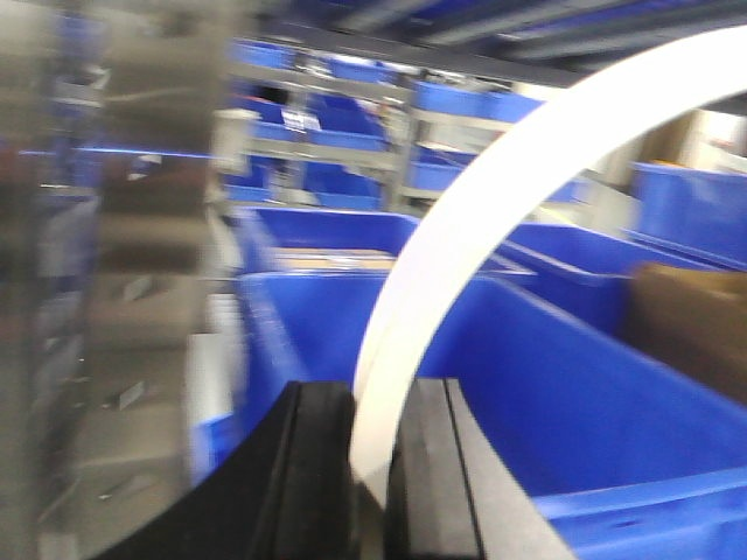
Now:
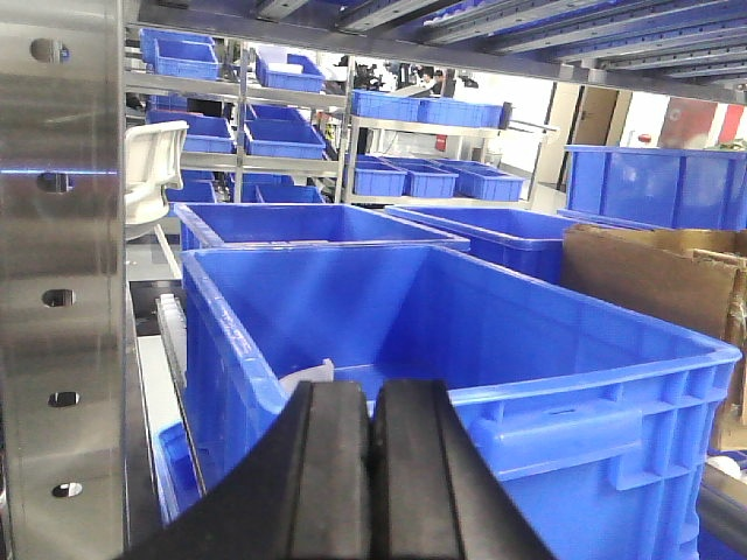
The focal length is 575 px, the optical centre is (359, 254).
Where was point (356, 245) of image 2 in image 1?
hidden
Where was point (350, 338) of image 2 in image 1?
hidden
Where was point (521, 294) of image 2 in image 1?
[584, 349]
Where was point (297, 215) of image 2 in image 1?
[353, 223]
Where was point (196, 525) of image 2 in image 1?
on the gripper
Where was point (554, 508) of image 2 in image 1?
out of view
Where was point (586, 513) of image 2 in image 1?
out of view
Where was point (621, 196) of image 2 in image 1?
[695, 224]
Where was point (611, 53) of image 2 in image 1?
hidden
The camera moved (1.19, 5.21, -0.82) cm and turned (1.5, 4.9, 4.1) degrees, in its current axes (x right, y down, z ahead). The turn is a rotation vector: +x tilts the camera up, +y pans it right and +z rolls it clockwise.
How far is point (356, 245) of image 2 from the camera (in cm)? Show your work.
In image 1: hidden, so can't triangulate
Depth ~ 71.5 cm
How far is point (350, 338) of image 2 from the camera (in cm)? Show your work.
In image 1: hidden, so can't triangulate
Depth ~ 72.7 cm
